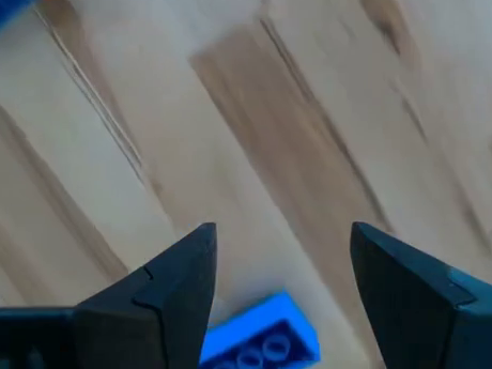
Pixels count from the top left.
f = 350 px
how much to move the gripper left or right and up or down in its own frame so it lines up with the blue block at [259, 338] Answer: 0.8 centimeters left and 8.3 centimeters down
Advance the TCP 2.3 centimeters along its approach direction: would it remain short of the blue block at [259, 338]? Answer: yes
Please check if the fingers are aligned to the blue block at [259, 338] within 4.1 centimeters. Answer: no
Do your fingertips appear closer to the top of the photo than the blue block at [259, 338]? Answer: yes
